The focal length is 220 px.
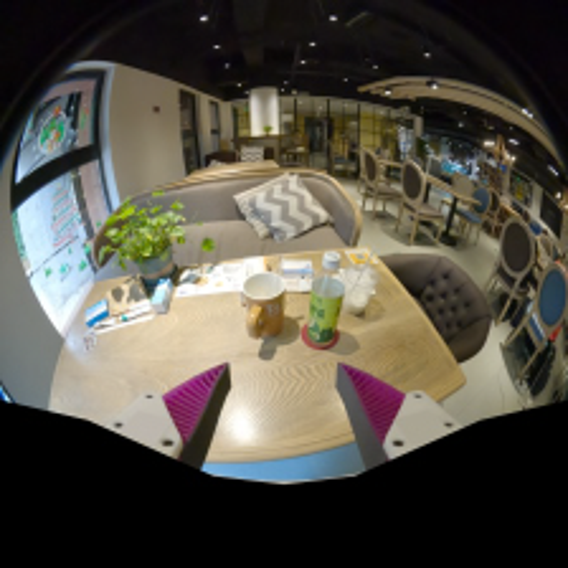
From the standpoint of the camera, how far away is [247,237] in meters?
1.352

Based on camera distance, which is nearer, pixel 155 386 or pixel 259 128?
pixel 155 386

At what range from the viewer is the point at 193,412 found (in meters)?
0.085

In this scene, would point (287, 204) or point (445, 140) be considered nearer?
point (287, 204)

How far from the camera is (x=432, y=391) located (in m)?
0.354

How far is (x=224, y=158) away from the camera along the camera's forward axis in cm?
350.5

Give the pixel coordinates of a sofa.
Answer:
(209, 237)

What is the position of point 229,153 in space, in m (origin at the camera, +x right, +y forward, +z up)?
(-1.022, 3.463, 2.368)

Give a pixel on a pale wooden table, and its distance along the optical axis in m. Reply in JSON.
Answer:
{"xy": [153, 368], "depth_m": 0.414}

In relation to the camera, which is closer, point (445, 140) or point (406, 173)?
point (406, 173)

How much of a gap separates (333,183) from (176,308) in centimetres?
129.0

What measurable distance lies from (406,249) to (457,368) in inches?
88.26

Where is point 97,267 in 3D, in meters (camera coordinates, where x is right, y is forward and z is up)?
(-1.269, 1.078, 0.104)

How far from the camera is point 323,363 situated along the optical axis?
44.2cm

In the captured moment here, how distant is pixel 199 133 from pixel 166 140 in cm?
178.3

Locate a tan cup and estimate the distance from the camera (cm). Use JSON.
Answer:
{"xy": [267, 308], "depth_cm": 43.3}

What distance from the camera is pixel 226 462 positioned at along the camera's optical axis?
271 millimetres

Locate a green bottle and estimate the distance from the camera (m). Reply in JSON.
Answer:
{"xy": [325, 310], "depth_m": 0.419}

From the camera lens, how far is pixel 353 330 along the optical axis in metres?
0.510

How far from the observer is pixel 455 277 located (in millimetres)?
764

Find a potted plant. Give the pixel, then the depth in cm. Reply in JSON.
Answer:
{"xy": [140, 239], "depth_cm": 53.6}

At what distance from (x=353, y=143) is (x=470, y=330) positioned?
6349 mm
